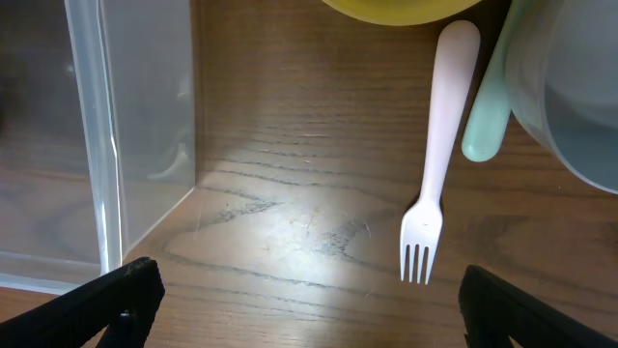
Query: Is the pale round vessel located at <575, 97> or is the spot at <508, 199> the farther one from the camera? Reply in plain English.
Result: The more distant is the spot at <508, 199>.
